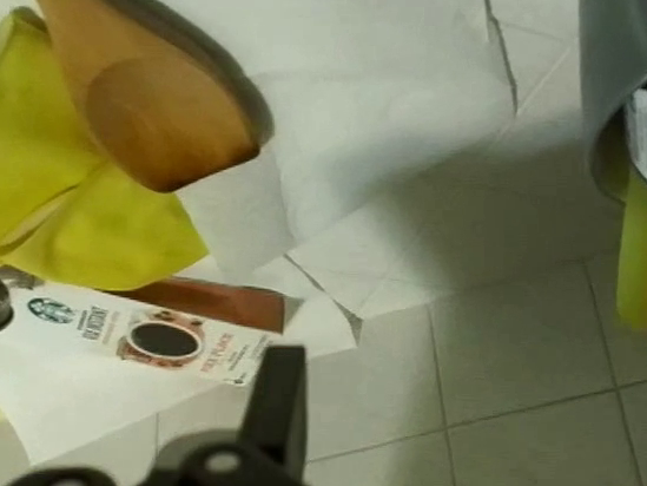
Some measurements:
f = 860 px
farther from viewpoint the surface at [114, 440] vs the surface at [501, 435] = the surface at [114, 440]
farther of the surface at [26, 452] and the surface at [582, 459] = the surface at [26, 452]
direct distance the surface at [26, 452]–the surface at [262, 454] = 62.0 cm
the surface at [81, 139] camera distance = 40.6 cm
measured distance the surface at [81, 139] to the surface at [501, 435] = 30.0 cm
